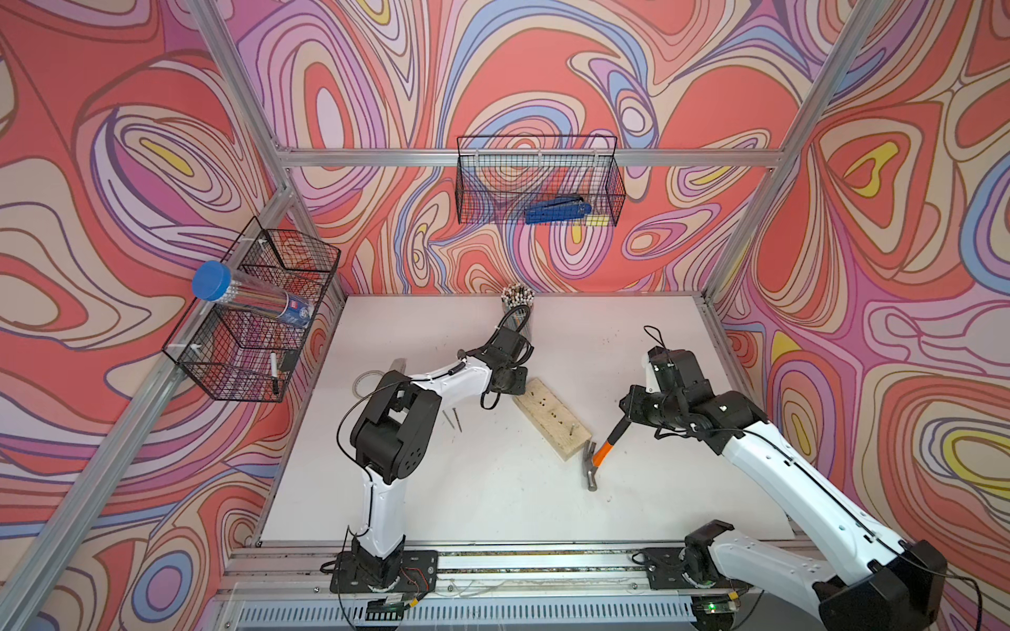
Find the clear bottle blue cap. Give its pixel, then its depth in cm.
(213, 280), 63.0 cm
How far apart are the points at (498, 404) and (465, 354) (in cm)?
19.5
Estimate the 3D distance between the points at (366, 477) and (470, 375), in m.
0.217
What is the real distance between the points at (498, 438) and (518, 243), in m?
0.559
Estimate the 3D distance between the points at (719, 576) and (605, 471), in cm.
28.6
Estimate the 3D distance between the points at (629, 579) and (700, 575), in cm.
13.3
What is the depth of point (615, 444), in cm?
80.2
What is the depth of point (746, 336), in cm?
108.7
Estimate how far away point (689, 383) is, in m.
0.586
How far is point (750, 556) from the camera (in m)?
0.574
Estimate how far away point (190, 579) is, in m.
0.674
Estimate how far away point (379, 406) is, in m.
0.539
